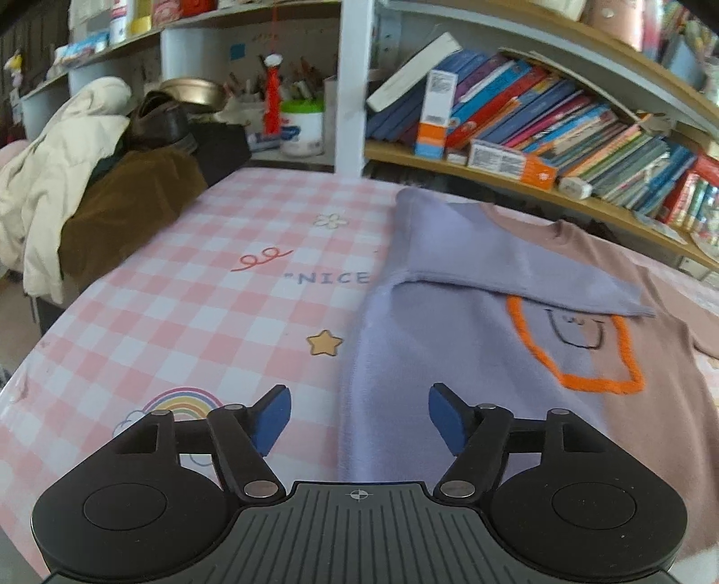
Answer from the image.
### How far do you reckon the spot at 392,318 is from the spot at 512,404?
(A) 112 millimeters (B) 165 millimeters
(A)

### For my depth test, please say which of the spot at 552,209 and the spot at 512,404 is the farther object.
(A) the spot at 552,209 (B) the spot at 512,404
(A)

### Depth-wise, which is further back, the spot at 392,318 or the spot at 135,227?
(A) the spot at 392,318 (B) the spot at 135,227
(B)

